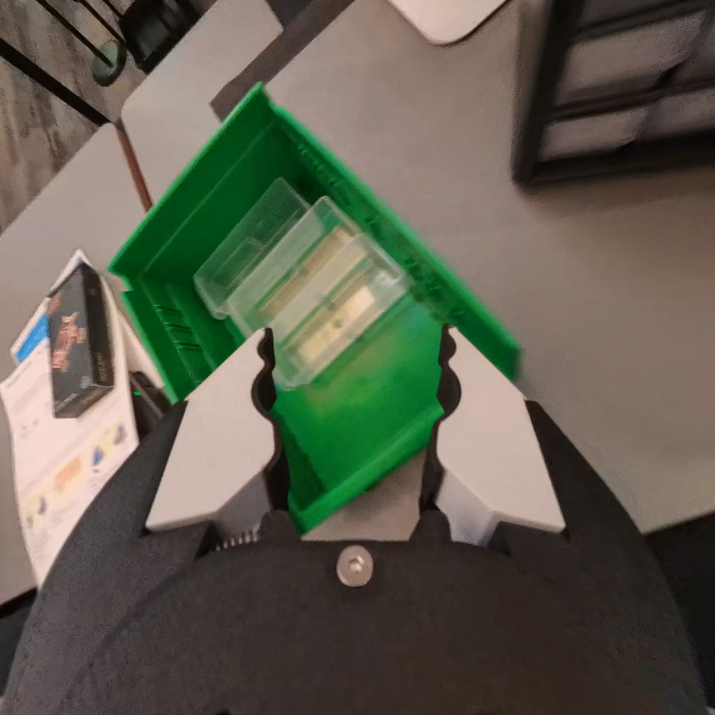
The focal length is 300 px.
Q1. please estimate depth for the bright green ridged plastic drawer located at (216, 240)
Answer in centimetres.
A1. 31.6 cm

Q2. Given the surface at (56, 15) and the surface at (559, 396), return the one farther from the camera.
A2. the surface at (56, 15)

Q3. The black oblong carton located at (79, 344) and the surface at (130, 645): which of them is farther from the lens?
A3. the black oblong carton located at (79, 344)

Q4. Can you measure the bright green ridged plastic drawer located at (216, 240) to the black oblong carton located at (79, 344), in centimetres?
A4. 23.5 cm

